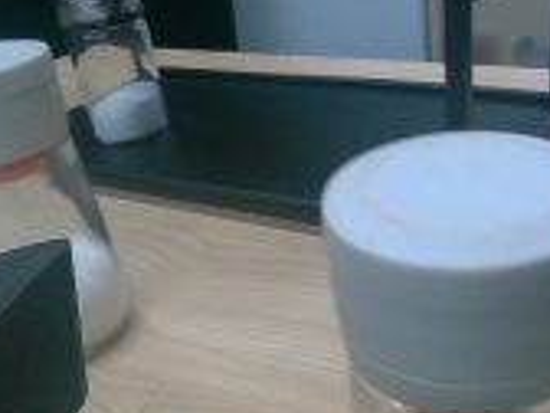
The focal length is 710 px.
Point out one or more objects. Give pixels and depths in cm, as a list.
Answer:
- metal-capped shaker [109,54]: 60.7 cm

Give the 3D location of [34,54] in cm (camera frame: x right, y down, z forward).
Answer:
(-10.3, -6.6, 32.0)

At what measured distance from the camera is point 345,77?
685 mm

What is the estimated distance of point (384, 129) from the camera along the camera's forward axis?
563mm

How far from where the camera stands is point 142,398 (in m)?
0.346

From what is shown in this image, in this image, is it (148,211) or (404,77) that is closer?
(148,211)

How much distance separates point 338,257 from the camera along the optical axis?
151 mm

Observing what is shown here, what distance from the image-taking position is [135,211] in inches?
21.24

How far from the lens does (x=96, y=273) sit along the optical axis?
0.366 metres

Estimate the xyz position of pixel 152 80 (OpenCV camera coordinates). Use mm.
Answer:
(-105, -109, 633)

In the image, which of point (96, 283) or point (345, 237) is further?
point (96, 283)

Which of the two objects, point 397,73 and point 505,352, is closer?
point 505,352

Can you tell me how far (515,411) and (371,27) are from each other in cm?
190.0

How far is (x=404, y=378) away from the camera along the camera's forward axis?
0.151 meters

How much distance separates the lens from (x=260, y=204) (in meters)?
0.493

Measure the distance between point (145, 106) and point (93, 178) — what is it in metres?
0.083

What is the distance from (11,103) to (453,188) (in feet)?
0.719

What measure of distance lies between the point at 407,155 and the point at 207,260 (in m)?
0.296
